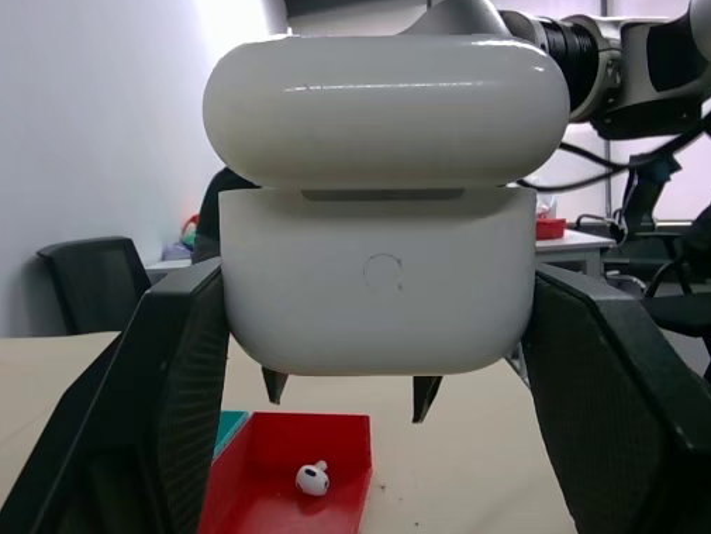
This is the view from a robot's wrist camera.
Looking at this photo, what's the depth of pixel (546, 288) in centimetres? Round it. Write numbers in words.
=> nine centimetres
Work out which of pixel (347, 506) and pixel (413, 85) is closer to the camera.
=> pixel (413, 85)
Checking: how far is pixel (58, 409) from my camera right now in centimetres? Round it. Write numbers in words.
=> six centimetres
In three-dimensional space, how far apart are pixel (546, 288) and pixel (413, 85) in centimetres? Round it. Write numbers in words.
=> four centimetres
Work out which of pixel (615, 85) and pixel (510, 221) is closer to the camera.
=> pixel (510, 221)
Distance of pixel (340, 66) from camera < 10 centimetres? Reply YES or NO.
=> YES
What's the as-the-crow-flies distance from pixel (510, 221) to pixel (340, 66) in centimetres? Round it. Write numbers in words.
=> three centimetres
